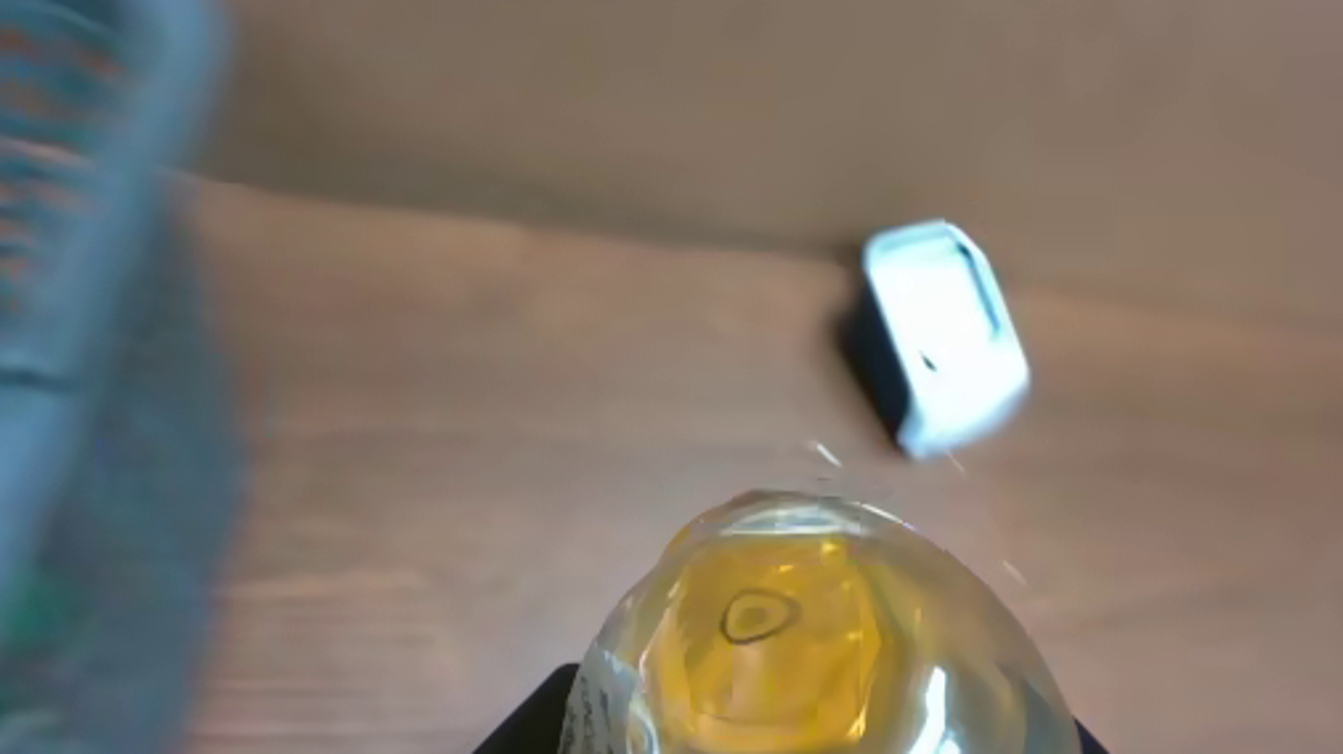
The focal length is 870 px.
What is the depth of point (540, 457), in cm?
51.1
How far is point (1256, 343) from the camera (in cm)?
73.8
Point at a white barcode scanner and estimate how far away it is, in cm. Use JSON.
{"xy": [938, 362], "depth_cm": 54.1}
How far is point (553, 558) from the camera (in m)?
0.483
